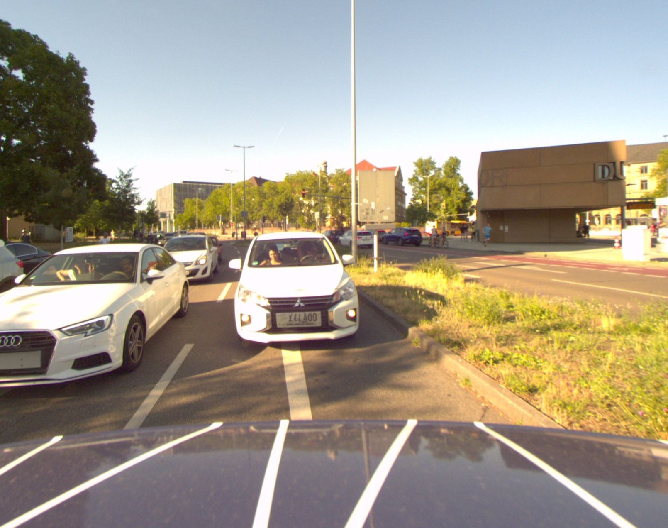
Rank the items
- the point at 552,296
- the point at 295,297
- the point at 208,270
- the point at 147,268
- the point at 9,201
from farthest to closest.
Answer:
the point at 9,201, the point at 208,270, the point at 552,296, the point at 147,268, the point at 295,297

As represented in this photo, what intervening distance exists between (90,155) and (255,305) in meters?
31.9

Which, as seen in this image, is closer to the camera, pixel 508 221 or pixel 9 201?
pixel 9 201

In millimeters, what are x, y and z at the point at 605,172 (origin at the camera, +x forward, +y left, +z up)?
(29808, -19336, 6786)

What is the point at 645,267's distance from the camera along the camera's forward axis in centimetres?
1542

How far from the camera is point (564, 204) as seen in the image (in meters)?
30.6

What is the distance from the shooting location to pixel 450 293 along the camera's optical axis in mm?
9257

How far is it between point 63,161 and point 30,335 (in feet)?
107

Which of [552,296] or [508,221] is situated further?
[508,221]

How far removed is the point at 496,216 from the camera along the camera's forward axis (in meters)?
35.5

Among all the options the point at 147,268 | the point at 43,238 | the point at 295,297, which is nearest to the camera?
the point at 295,297

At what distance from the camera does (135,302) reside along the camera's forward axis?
4388 millimetres

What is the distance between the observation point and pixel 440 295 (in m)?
8.96

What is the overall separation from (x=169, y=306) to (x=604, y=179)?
109 feet

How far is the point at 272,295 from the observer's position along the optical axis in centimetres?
476

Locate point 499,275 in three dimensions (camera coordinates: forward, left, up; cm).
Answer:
(1372, -545, -33)

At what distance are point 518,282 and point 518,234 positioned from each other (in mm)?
25153

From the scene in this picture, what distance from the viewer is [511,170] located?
103 ft

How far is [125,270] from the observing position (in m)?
5.25

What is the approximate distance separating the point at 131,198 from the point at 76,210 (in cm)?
1209

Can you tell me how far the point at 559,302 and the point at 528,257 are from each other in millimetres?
12878

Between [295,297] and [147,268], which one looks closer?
[295,297]

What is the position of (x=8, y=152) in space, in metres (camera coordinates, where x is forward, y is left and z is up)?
(23.98, 23.73, 8.03)
